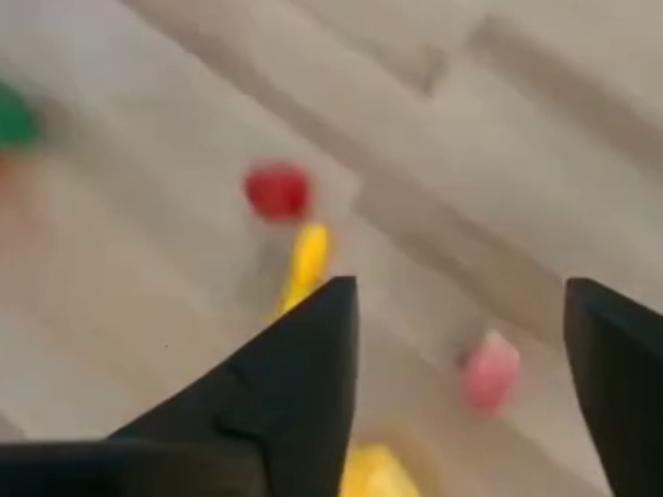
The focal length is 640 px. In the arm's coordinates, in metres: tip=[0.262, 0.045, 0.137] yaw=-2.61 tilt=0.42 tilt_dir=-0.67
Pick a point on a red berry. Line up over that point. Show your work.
Red berry: at (277, 184)
Where the gripper would land: (504, 251)
Error right in the picture ≈ -0.089 m
Error up in the picture ≈ 0.027 m
Picture right, in the arm's axes = (cos(yaw), sin(yaw)) = (cos(-2.61), sin(-2.61)) = (-0.862, -0.507)
Picture up, in the arm's axes = (-sin(yaw), cos(yaw)) = (0.507, -0.862)
Move = error right · picture right + error up · picture up = -0.089 · (-0.862, -0.507) + 0.027 · (0.507, -0.862) = (0.090, 0.022) m
Goal = tip + move = (0.262, 0.045) + (0.090, 0.022) = (0.352, 0.067) m
Length of the move = √(0.090² + 0.022²) = 0.093 m
Lined up to begin with (within 0.02 m)? 0.093 ≥ 0.02, so no
